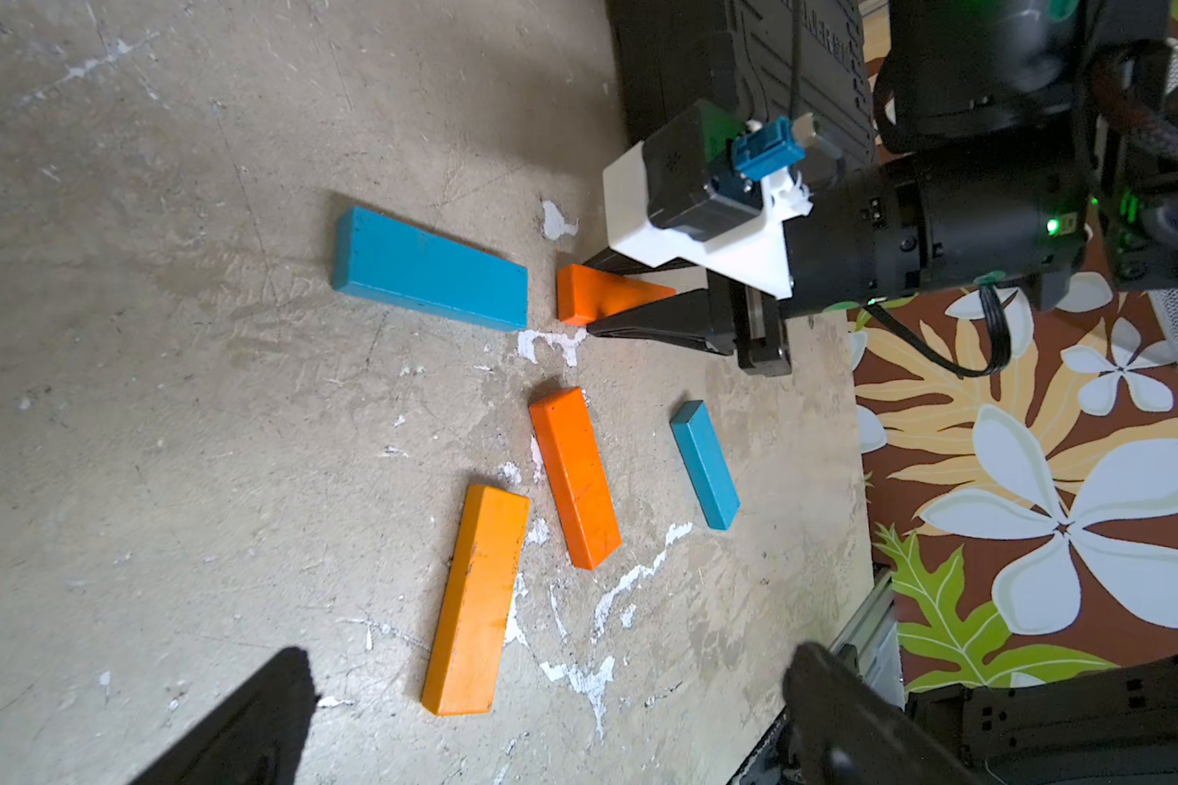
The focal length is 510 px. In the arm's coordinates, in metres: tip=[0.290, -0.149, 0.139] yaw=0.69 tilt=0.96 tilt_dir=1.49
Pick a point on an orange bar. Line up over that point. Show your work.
Orange bar: at (595, 295)
Spot straight below the gripper: (309, 577)
Error right in the image: about 0.136 m
Error up in the image: about 0.127 m
Image right, in the arm's axes = (cos(yaw), sin(yaw)) = (cos(0.69), sin(0.69)) = (0.771, 0.637)
Image up, in the arm's axes = (-sin(yaw), cos(yaw)) = (-0.637, 0.771)
Move = error right * image right + error up * image up = 0.136 * (0.771, 0.637) + 0.127 * (-0.637, 0.771) = (0.024, 0.185) m
New position = tip + move = (0.290, -0.149) + (0.024, 0.185) = (0.314, 0.036) m
Distance to move = sqrt(0.024^2 + 0.185^2) = 0.187 m
Lined up before moving (within 0.02 m)? 0.187 >= 0.02, so no
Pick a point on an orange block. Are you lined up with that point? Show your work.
Orange block: at (459, 689)
Spot straight below the gripper: (309, 577)
Error right in the image: about 0.057 m
Error up in the image: about -0.047 m
Image right, in the arm's axes = (cos(yaw), sin(yaw)) = (cos(0.69), sin(0.69)) = (0.771, 0.637)
Image up, in the arm's axes = (-sin(yaw), cos(yaw)) = (-0.637, 0.771)
Move = error right * image right + error up * image up = 0.057 * (0.771, 0.637) + (-0.047) * (-0.637, 0.771) = (0.074, 0.000) m
New position = tip + move = (0.290, -0.149) + (0.074, 0.000) = (0.364, -0.149) m
Distance to move = sqrt(0.074^2 + 0.000^2) = 0.074 m
Lined up (within 0.02 m)? 0.074 >= 0.02, so no
